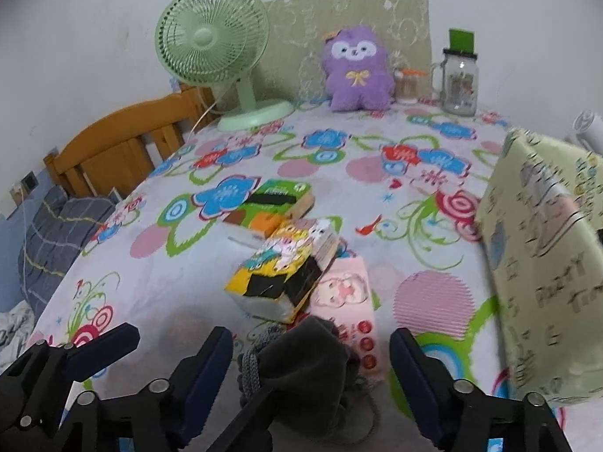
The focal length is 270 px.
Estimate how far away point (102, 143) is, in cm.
67.7
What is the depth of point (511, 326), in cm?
12.3
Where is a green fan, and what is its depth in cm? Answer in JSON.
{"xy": [191, 44], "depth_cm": 31.7}
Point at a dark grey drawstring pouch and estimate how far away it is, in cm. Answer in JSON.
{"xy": [313, 372], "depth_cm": 10.8}
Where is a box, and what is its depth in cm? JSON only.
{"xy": [272, 285], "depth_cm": 16.0}
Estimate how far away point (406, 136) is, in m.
0.36
